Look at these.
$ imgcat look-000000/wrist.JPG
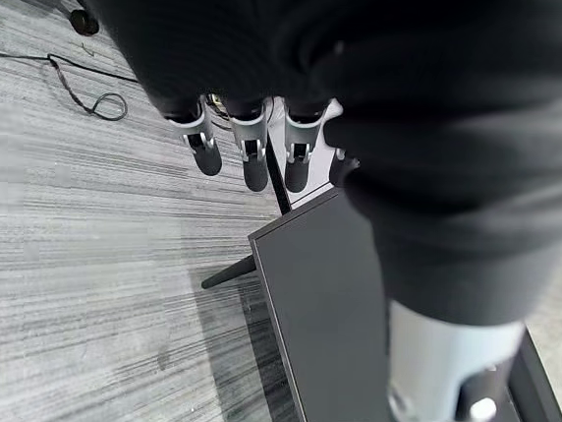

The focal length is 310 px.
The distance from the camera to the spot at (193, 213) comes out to 82 cm.
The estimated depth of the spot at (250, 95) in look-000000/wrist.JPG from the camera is 9 cm.
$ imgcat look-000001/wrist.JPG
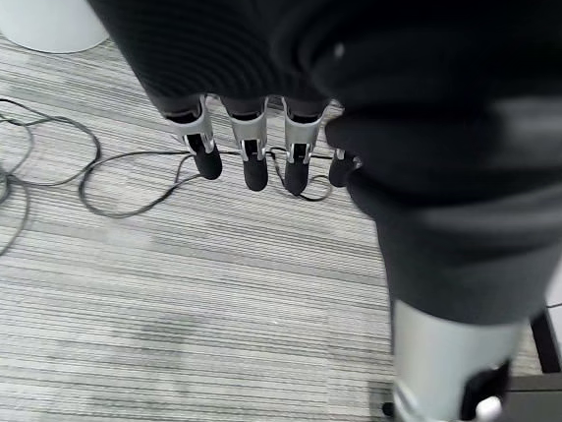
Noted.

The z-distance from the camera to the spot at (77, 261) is 54 cm.
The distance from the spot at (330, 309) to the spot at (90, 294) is 44 cm.
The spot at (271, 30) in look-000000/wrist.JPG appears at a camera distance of 7 cm.
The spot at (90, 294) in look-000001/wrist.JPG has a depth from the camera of 52 cm.
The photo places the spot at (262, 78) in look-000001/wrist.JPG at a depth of 7 cm.
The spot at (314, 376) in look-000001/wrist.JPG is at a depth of 55 cm.
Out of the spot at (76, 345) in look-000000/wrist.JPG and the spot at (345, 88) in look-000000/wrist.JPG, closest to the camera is the spot at (345, 88) in look-000000/wrist.JPG.
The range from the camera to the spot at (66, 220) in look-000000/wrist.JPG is 60 cm.
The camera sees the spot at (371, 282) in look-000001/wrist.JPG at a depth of 67 cm.
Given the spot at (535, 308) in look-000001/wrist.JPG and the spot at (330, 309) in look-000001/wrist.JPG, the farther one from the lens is the spot at (330, 309) in look-000001/wrist.JPG.
